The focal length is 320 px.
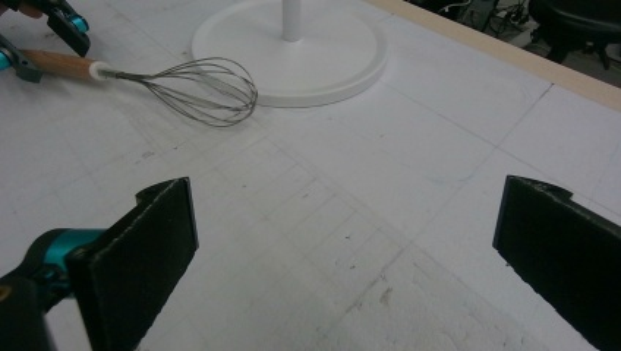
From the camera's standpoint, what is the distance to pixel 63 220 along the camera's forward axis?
8.16 inches

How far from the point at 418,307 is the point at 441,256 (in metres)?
0.037

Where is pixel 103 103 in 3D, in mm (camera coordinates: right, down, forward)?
(-185, -64, 282)

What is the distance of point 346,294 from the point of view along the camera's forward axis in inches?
7.15

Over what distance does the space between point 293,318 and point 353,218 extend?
0.074m

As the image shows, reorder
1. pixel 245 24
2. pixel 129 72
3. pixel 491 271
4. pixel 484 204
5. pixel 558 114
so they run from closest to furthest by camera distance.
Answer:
pixel 491 271 < pixel 484 204 < pixel 558 114 < pixel 129 72 < pixel 245 24

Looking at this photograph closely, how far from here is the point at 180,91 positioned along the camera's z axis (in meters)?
0.295

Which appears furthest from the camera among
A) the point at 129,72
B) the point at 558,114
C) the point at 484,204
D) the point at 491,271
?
the point at 129,72

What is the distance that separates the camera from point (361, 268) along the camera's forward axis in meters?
0.192

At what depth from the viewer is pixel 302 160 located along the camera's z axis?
9.64 inches

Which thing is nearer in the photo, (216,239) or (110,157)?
(216,239)

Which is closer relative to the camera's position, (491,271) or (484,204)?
(491,271)

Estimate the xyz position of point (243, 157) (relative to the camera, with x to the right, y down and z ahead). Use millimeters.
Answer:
(-51, -14, 245)

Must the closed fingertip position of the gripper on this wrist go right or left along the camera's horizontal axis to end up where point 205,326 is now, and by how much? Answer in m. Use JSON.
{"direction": "left", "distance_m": 0.065}

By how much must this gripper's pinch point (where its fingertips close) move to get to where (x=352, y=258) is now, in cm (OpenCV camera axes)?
(1.7, 4.5, 8.3)

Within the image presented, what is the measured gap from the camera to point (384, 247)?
200mm

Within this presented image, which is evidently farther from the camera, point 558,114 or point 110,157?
point 558,114

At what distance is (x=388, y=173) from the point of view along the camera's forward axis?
23.9 cm

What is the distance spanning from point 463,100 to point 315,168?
16.4 centimetres

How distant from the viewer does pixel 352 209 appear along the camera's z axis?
0.713 ft

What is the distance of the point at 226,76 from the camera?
294 mm

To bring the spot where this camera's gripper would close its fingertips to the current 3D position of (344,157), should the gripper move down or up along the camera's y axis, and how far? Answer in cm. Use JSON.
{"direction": "up", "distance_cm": 2.0}

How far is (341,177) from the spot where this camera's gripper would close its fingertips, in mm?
124

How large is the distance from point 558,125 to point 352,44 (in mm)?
206

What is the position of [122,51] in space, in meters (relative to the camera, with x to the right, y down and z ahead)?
(-0.199, -0.131, 0.335)

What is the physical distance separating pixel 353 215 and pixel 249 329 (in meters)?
0.094

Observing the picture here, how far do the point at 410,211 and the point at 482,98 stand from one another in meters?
0.157
